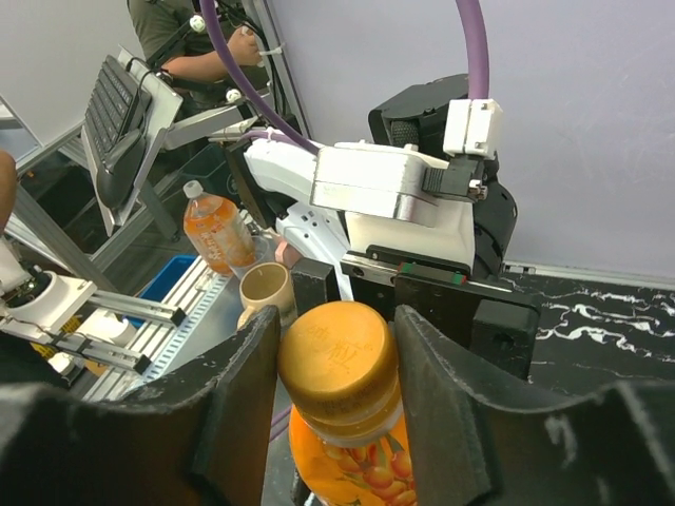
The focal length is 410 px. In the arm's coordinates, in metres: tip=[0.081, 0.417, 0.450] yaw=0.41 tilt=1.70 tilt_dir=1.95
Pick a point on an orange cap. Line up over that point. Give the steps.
Orange cap: at (339, 361)
Spot straight below the gripper: (336, 311)
Gap right in the picture: about 0.002 m
Gap up in the picture: about -0.025 m
Picture right, in the arm's axes = (cos(yaw), sin(yaw)) = (cos(0.41), sin(0.41)) = (0.917, 0.399)
Picture up, in the arm's axes = (-sin(yaw), cos(yaw)) = (-0.399, 0.917)
Move = gap right * picture right + gap up * picture up = 0.002 * (0.917, 0.399) + (-0.025) * (-0.399, 0.917) = (0.012, -0.022) m
New position = tip + move = (0.081, 0.417) + (0.012, -0.022) = (0.093, 0.395) m
Length of the move = sqrt(0.012^2 + (-0.022)^2) = 0.025 m
Lined up before the move (within 0.02 m)? 0.025 >= 0.02, so no
